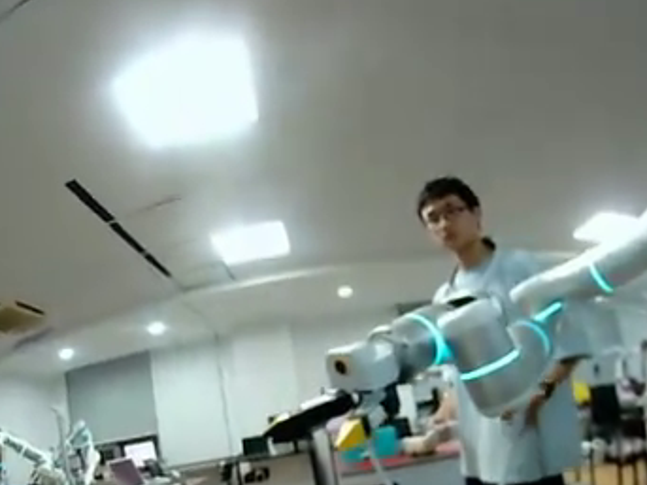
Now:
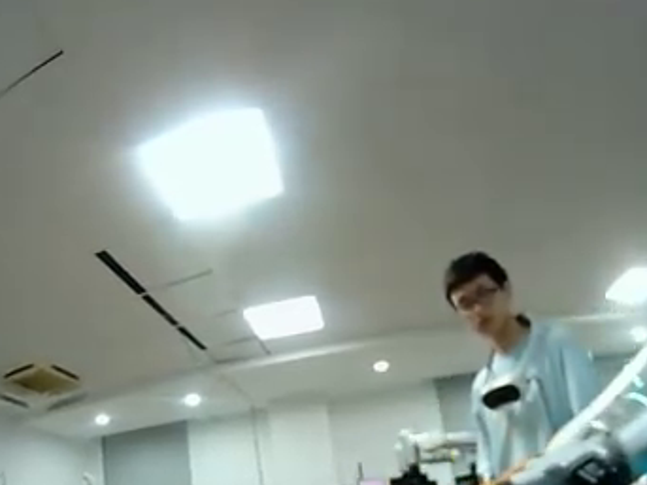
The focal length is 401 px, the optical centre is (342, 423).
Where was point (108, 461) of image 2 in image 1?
[72, 396]
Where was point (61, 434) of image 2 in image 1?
[26, 373]
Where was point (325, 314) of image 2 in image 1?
[292, 239]
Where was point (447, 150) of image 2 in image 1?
[425, 85]
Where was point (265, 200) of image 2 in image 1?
[239, 127]
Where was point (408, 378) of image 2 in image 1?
[371, 303]
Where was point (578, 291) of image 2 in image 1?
[548, 229]
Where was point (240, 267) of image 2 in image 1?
[209, 192]
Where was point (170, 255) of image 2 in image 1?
[140, 182]
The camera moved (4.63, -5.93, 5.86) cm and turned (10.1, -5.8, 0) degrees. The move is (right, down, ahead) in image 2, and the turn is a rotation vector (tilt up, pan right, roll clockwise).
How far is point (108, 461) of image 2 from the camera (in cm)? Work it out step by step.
In image 1: (72, 396)
Lens distortion: too large to triangulate
Depth by eye ≈ 505.2 cm
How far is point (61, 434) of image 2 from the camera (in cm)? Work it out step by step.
In image 1: (26, 373)
Lens distortion: too large to triangulate
Depth by eye ≈ 474.2 cm
